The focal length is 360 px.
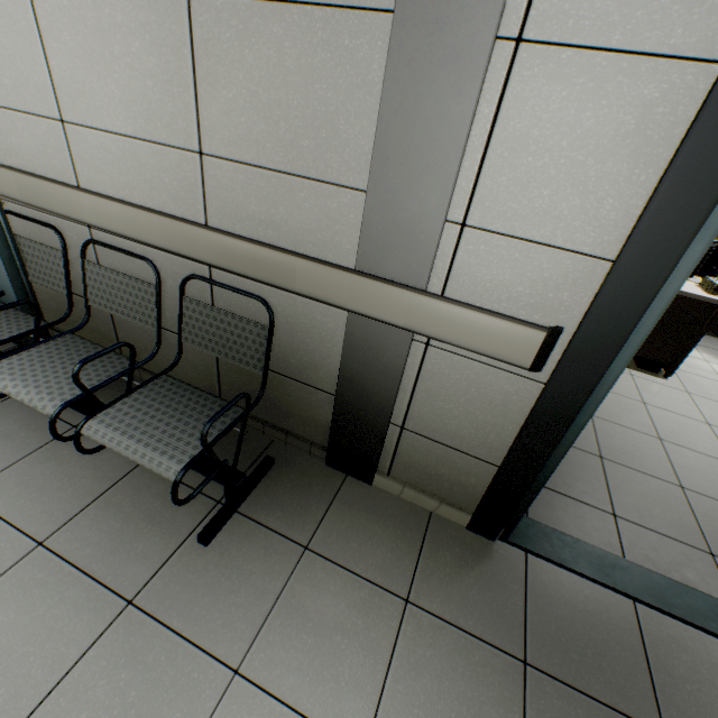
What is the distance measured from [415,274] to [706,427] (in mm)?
3298

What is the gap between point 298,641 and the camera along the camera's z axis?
138cm

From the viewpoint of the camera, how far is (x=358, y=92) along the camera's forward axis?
46.3 inches

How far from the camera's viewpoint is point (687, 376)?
3.76 meters

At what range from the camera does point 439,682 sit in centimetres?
134

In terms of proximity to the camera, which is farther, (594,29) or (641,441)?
(641,441)

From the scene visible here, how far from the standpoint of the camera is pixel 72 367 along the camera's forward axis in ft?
5.80

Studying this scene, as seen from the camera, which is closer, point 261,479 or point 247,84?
point 247,84

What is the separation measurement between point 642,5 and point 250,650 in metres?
2.27

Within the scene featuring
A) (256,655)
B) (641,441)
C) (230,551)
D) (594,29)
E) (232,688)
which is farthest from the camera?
(641,441)

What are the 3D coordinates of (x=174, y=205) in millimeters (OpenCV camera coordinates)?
(-863, -716, 1679)

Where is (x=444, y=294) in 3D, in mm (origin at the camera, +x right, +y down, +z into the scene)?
(330, -248, 1381)

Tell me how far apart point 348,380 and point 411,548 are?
2.88 ft

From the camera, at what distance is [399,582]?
162 centimetres

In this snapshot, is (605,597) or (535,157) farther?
(605,597)

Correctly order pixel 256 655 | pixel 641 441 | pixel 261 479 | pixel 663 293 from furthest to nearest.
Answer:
1. pixel 641 441
2. pixel 261 479
3. pixel 256 655
4. pixel 663 293

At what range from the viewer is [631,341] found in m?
1.20

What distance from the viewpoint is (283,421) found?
6.90 feet

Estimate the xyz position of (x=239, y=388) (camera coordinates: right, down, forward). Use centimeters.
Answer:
(-71, 18, 212)

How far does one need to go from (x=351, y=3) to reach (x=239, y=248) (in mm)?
920

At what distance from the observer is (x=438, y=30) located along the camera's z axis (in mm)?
1007

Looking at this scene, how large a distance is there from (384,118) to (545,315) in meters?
0.86

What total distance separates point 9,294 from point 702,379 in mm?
5958
